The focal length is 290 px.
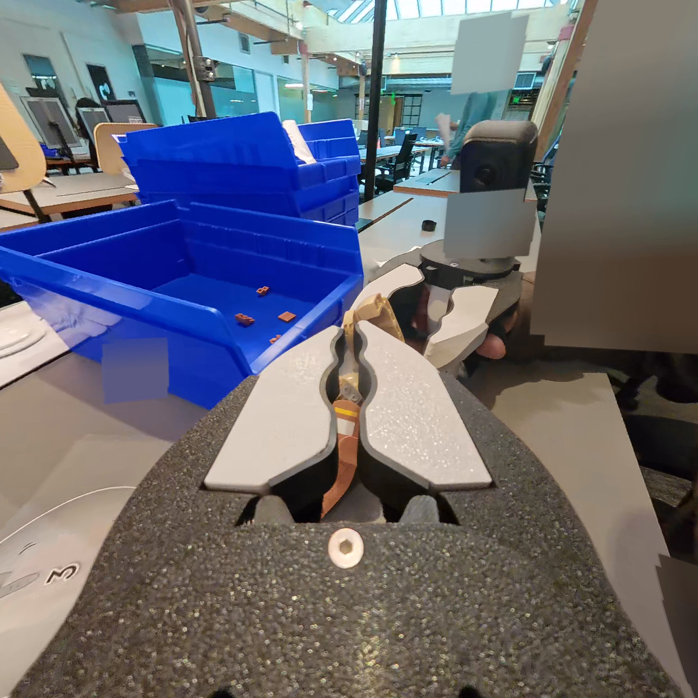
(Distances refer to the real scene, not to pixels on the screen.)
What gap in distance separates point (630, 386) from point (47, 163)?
445.5cm

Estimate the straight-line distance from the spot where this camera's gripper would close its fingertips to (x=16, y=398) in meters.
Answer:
0.35

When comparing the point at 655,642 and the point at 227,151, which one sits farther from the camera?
the point at 227,151

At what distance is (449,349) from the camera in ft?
0.54

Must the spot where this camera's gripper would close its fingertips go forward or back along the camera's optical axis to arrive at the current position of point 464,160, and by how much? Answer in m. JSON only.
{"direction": "forward", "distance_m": 0.055}

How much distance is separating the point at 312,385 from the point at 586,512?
24.5 cm

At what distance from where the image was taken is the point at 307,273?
1.226ft

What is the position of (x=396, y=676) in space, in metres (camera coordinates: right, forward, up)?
(0.006, 0.037, -0.042)

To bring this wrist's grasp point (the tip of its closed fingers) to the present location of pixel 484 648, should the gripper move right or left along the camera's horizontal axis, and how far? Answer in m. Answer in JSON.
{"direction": "right", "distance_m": 0.019}

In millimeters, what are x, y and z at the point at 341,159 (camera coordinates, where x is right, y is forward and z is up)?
(-11, 435, 281)

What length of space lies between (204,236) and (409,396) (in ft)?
1.41

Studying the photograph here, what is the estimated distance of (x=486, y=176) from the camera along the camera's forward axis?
19.8 cm

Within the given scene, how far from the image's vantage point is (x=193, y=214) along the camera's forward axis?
1.325 feet

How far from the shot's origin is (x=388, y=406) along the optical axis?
83mm

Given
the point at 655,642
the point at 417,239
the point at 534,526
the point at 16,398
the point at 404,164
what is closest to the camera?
the point at 534,526

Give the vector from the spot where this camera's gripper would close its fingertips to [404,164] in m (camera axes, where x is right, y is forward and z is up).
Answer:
(0.734, 3.757, 2.453)

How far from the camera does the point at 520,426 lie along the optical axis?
0.27 metres

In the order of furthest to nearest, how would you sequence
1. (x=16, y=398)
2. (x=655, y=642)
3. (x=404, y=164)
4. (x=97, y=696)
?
(x=404, y=164)
(x=16, y=398)
(x=655, y=642)
(x=97, y=696)

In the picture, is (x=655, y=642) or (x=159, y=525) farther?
(x=655, y=642)

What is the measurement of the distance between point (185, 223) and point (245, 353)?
248mm

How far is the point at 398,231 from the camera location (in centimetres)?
104.2

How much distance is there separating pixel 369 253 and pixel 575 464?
1.703ft

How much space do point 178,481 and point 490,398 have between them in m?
0.30

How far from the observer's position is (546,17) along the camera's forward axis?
4501 millimetres

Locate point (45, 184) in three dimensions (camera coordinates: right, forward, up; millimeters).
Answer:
(-1613, 1555, 872)

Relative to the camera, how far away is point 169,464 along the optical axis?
0.222 feet

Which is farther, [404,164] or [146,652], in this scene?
[404,164]
